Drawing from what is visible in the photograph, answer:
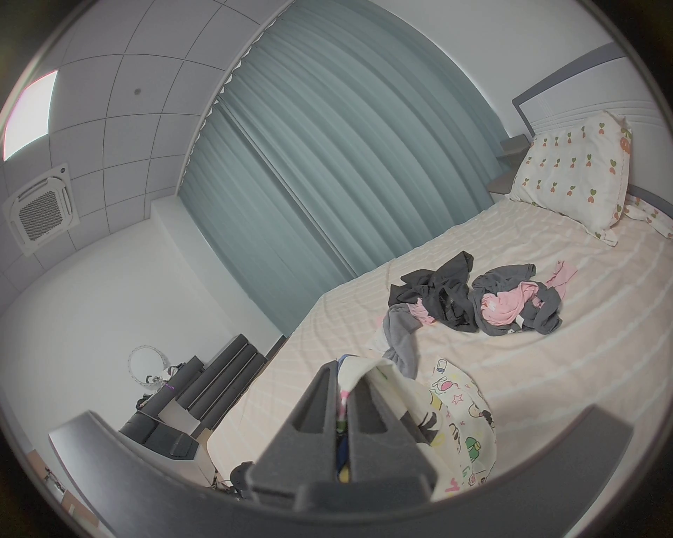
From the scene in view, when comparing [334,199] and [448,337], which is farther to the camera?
[334,199]

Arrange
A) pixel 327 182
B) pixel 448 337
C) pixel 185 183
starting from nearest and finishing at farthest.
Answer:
pixel 448 337 < pixel 327 182 < pixel 185 183

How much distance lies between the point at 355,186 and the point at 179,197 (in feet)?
9.35

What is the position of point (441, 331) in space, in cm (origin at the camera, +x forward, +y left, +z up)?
(46.4, -30.3, -17.9)

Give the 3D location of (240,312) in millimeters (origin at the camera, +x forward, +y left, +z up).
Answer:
(2325, 1336, -604)

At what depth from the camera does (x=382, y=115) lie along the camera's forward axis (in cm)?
103.9

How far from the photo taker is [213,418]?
139.3 centimetres

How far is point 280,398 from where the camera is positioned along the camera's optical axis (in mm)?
667

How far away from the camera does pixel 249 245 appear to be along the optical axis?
206.5 centimetres

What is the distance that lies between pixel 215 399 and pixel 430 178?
300.4 cm

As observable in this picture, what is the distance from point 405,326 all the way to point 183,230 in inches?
118.36

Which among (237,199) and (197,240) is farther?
(197,240)

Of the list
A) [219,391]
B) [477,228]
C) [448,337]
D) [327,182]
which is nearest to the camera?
[448,337]

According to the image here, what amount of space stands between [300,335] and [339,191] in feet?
3.77

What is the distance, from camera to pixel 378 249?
1534 millimetres

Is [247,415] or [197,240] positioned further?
[197,240]

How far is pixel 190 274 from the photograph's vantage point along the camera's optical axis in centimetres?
209.9

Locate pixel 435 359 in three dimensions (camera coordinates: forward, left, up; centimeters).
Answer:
(39.1, -25.0, -22.6)

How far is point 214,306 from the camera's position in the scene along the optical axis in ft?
7.22

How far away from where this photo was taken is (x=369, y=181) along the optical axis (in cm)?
130.6

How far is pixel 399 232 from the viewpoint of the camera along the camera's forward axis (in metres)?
1.40

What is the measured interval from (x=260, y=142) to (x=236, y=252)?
1397mm

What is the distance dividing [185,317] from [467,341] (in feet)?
9.64
